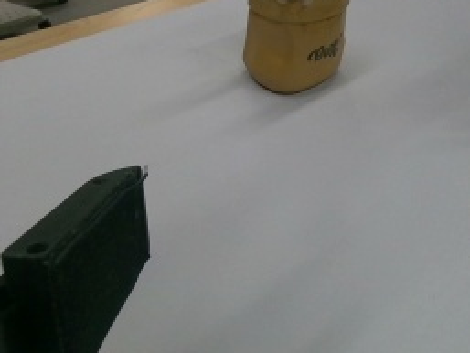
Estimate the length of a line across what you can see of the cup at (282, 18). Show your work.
True size: about 7.6 cm
Opposite edges: (247, 15), (345, 24)
Size in the image = sqrt((345 - 247)^2 + (24 - 15)^2) = 98 px
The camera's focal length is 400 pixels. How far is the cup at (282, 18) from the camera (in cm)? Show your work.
Depth = focal length * true size / size in the image = 400 * 7.6 / 98 = 31.0 cm
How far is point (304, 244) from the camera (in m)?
0.219
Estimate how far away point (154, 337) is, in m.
0.181
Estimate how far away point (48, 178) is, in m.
0.255
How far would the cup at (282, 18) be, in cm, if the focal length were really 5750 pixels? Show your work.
Depth = focal length * true size / size in the image = 5750 * 7.6 / 98 = 445.9 cm
